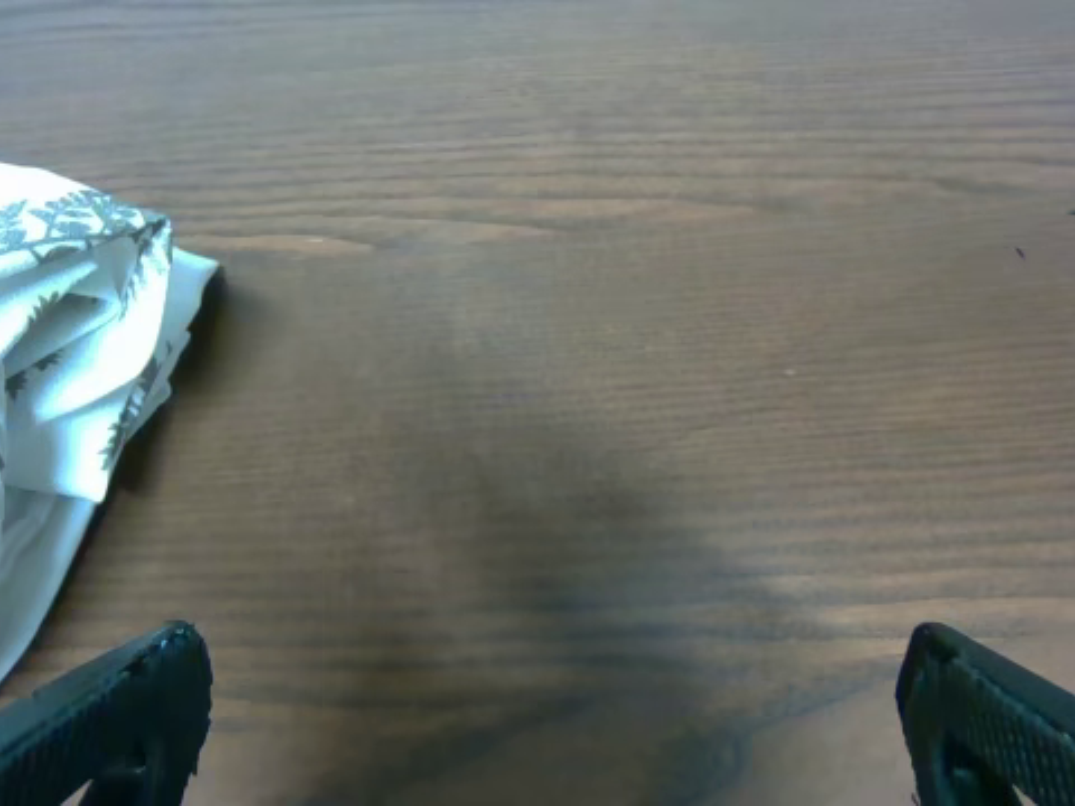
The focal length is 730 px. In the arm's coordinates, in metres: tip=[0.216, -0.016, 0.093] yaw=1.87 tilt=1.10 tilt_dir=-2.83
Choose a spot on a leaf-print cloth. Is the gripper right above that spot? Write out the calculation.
Leaf-print cloth: at (12, 289)
Spot straight below the gripper: (547, 792)
Offset right in the image ~ -0.118 m
Offset up in the image ~ 0.086 m
Image right, in the arm's axes = (cos(yaw), sin(yaw)) = (cos(1.87), sin(1.87)) = (-0.295, 0.956)
Image up, in the arm's axes = (-sin(yaw), cos(yaw)) = (-0.956, -0.295)
Move = offset right * image right + offset up * image up = -0.118 * (-0.295, 0.956) + 0.086 * (-0.956, -0.295) = (-0.047, -0.138) m
New position = tip + move = (0.216, -0.016) + (-0.047, -0.138) = (0.169, -0.154) m
Distance to move = sqrt((-0.047)**2 + (-0.138)**2) = 0.146 m
Lined up (within 0.02 m)? 0.146 >= 0.02, so no
